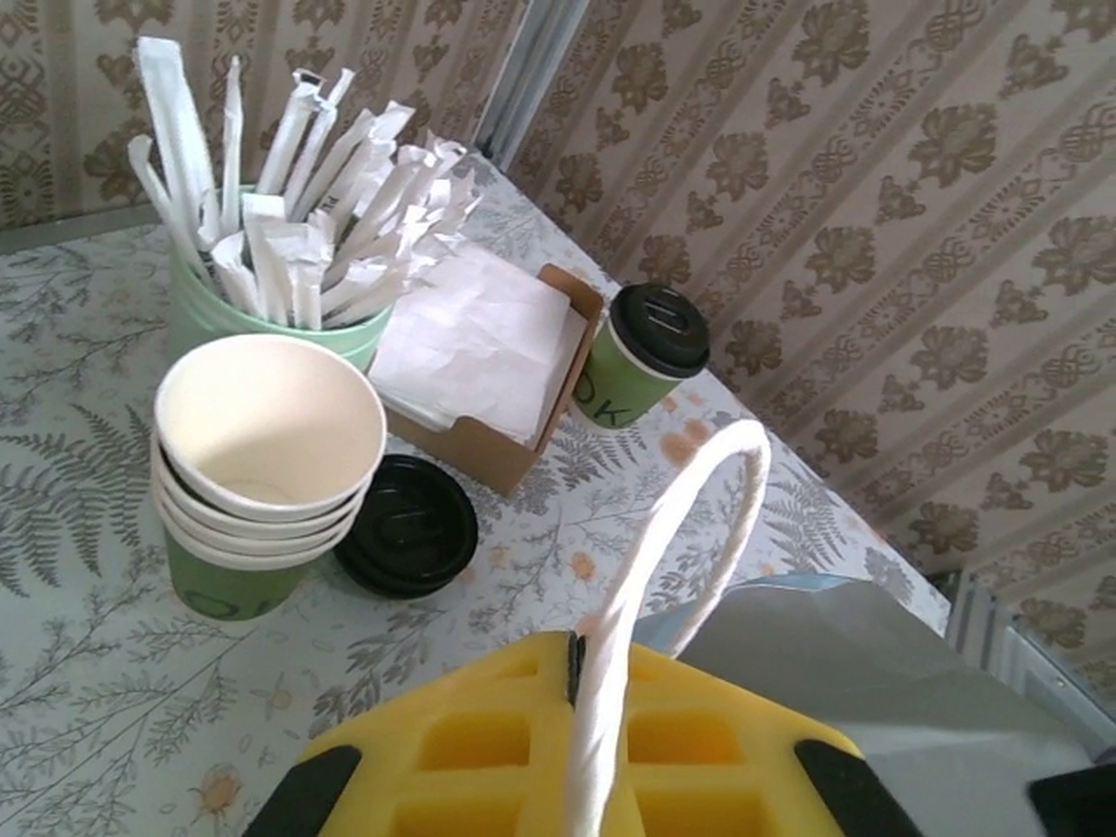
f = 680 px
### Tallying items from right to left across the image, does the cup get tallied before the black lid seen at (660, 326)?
no

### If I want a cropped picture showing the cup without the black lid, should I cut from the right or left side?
right

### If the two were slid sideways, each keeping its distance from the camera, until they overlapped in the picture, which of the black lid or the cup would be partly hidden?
the black lid

